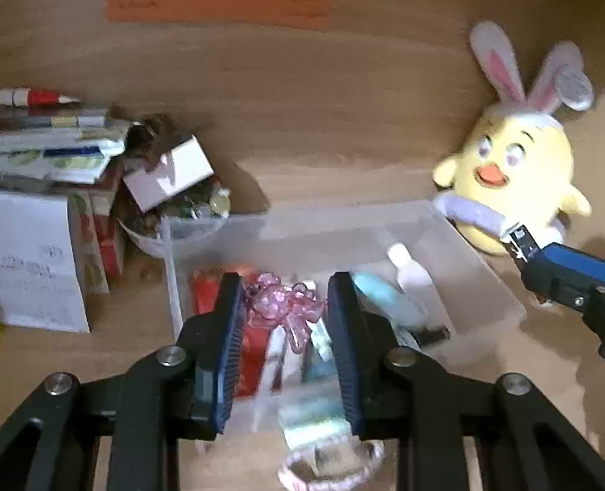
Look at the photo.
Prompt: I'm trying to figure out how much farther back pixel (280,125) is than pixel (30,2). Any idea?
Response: 16.7 cm.

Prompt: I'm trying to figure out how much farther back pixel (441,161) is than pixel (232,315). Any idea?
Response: 38.9 cm.

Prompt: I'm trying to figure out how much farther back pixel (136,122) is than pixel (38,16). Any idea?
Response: 9.9 cm.

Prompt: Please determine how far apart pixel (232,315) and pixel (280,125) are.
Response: 32.0 cm.

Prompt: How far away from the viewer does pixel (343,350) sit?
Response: 9.4 cm.

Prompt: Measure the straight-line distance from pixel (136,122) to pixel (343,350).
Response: 32.2 cm.

